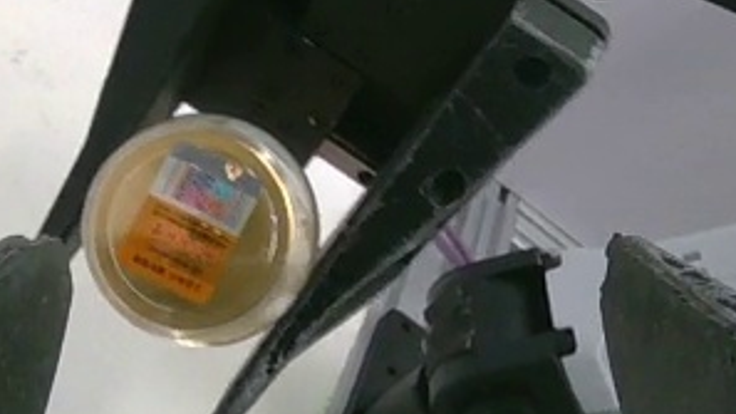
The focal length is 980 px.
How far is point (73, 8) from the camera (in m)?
0.620
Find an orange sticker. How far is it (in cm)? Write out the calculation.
Pixel: (169, 246)
Edges: (132, 228), (222, 275)
Span in the image = √((222 - 132)² + (275 - 228)²) = 102 px
Physical span ≈ 1.8 cm
Distance = focal length × physical span / span in the image = 980 × 1.8 / 102 = 17.3 cm
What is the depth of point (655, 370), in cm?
12.2
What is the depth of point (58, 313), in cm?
14.7
